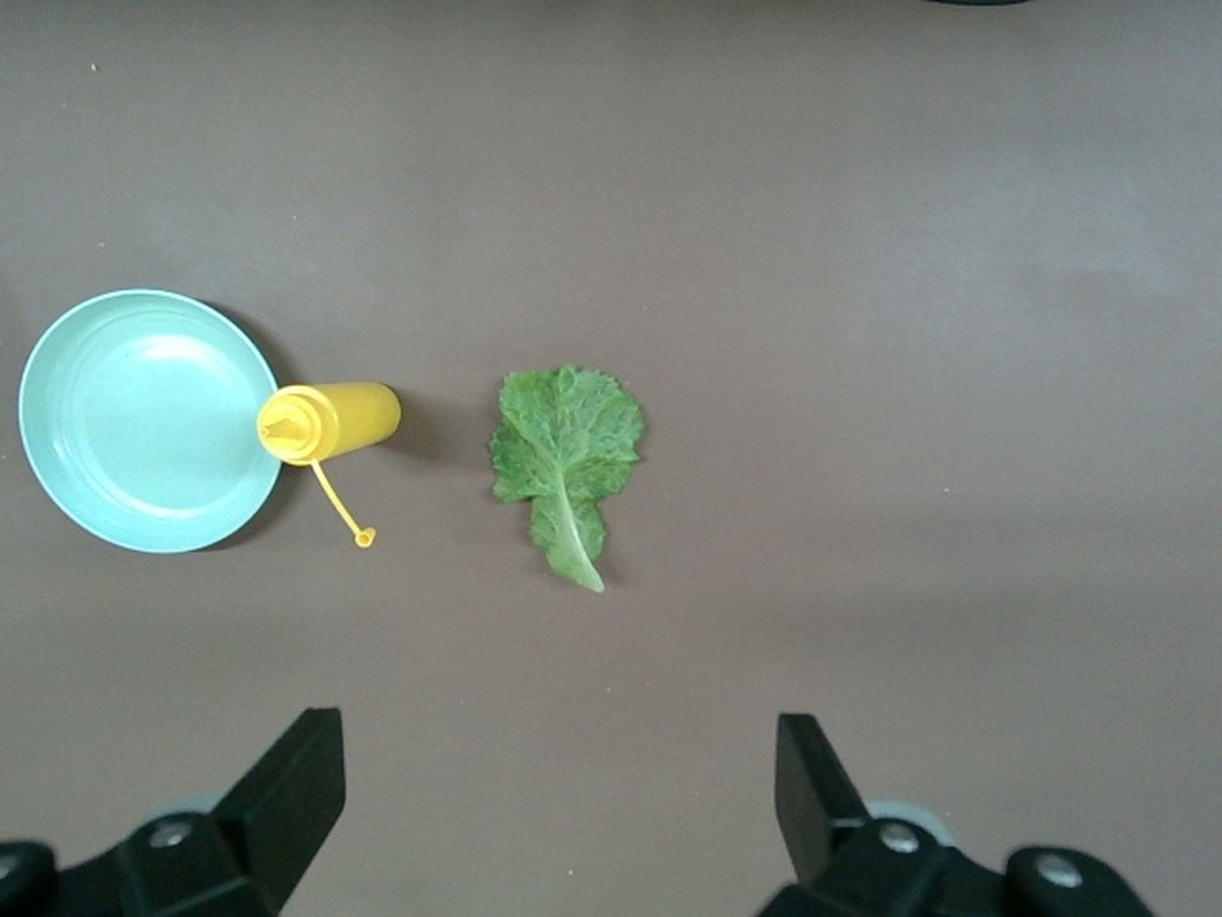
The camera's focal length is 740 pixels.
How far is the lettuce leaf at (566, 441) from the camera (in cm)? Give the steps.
Physical size ≈ 14.3 cm
Edges: (544, 551), (581, 369)
Size in pixels = √((581 − 544)² + (551 − 369)²) = 186 px
Distance = focal length × physical size / size in pixels = 740 × 14.3 / 186 = 56.9 cm
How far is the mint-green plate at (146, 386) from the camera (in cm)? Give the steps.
Physical size ≈ 19.8 cm
Edges: (149, 291), (149, 551)
Size in pixels = 551 − 291 = 260 px
Distance = focal length × physical size / size in pixels = 740 × 19.8 / 260 = 56.4 cm
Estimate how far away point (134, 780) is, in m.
0.62
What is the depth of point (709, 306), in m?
0.56
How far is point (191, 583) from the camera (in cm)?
59.5
